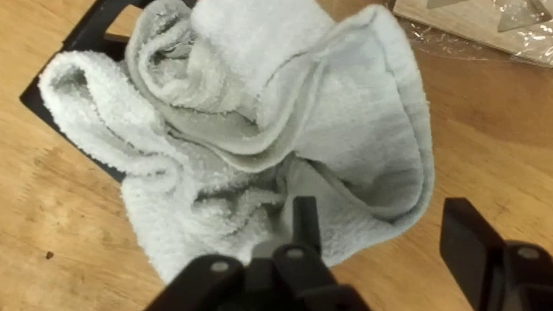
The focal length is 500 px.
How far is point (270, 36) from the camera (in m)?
0.18
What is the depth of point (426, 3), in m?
0.31
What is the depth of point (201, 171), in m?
0.19
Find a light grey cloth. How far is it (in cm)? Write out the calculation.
Position in the image: (258, 107)
Opposite edges: (123, 199), (409, 46)
Size in the image = sqrt((409 - 123)^2 + (199 - 46)^2) = 324 px
Physical size ≈ 12.4 cm
Depth = focal length * physical size / size in the image = 500 * 12.4 / 324 = 19.1 cm
